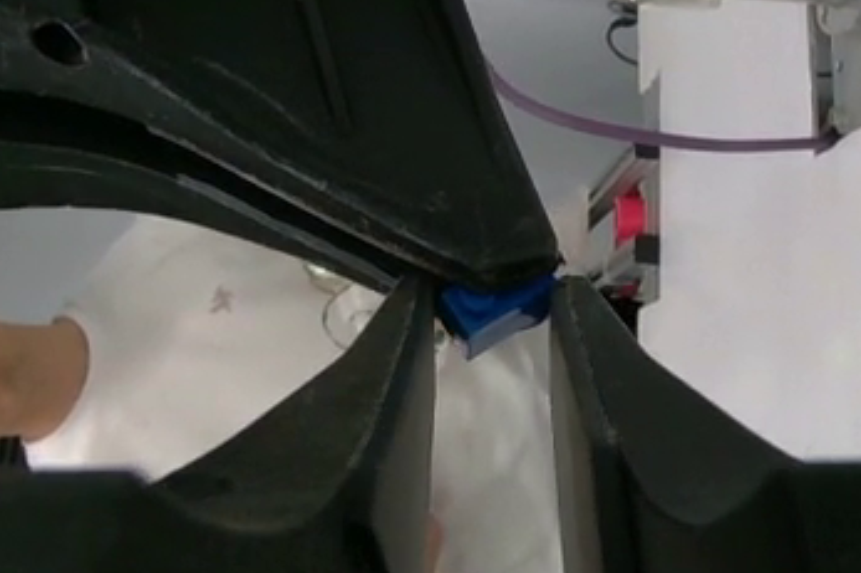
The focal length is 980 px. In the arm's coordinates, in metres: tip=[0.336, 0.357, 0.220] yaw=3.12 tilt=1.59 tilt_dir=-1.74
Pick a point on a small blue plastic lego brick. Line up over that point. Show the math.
Small blue plastic lego brick: pixel (480, 318)
Going straight down, the gripper lands: right of the image
Offset right in the image ~ 0.002 m
Offset up in the image ~ -0.009 m
Image right, in the arm's axes = (cos(yaw), sin(yaw)) = (cos(3.12), sin(3.12)) = (-1.000, 0.022)
Image up, in the arm's axes = (-sin(yaw), cos(yaw)) = (-0.022, -1.000)
Move = offset right * image right + offset up * image up = 0.002 * (-1.000, 0.022) + (-0.009) * (-0.022, -1.000) = (-0.002, 0.009) m
New position = tip + move = (0.336, 0.357) + (-0.002, 0.009) = (0.334, 0.366) m
Length of the move = sqrt((-0.002)**2 + 0.009**2) = 0.009 m
Lined up before the move (within 0.02 m)? 0.009 < 0.02, so yes
